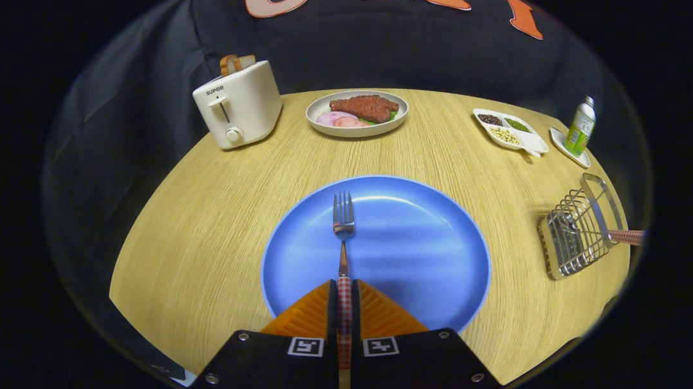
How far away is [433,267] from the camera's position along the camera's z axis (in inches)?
6.68

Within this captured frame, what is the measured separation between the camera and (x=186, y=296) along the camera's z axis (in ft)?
0.56

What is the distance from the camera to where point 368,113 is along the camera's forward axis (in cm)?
36.1

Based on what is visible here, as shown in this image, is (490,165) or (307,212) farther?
(490,165)

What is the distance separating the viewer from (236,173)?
318mm

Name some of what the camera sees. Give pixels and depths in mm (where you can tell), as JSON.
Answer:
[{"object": "fork", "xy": [343, 228], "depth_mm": 199}, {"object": "blue plate", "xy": [415, 248], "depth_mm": 186}, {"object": "small bottle", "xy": [580, 128]}, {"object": "wire cutlery holder", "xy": [576, 232]}, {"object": "checked handle", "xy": [629, 237]}, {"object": "white toaster", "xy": [239, 104], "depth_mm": 291}]

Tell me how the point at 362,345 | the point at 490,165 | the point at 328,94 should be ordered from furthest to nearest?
the point at 328,94 → the point at 490,165 → the point at 362,345

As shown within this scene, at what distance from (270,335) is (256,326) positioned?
0.13 metres

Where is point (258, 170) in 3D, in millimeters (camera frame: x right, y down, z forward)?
(-141, -45, 314)

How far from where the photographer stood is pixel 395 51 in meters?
0.46

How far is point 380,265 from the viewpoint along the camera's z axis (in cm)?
18.0

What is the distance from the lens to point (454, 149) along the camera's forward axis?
29.5cm

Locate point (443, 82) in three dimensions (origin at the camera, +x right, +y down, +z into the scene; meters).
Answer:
(0.300, -0.399, 0.506)

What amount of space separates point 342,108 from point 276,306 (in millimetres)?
393

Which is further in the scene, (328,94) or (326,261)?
(328,94)

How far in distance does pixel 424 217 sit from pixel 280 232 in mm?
146

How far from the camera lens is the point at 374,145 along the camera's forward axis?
0.32 m

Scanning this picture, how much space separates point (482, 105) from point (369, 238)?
518mm
